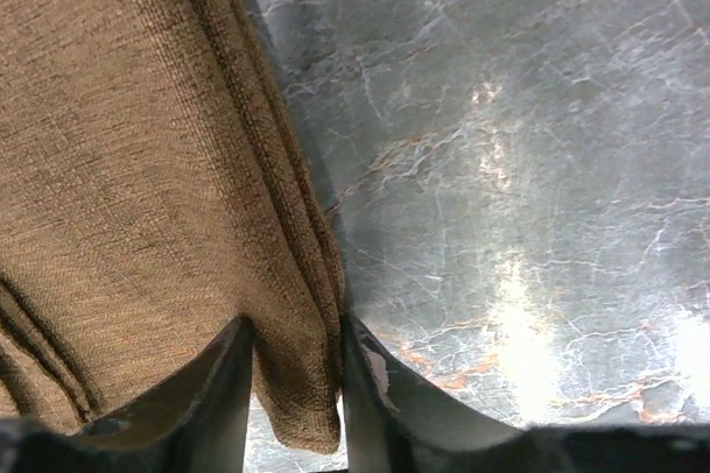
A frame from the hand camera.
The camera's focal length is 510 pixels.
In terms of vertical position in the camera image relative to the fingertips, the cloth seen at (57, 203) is further up.
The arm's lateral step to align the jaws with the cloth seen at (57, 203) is 0.059 m to the left.
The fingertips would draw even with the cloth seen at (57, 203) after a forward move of 0.012 m.
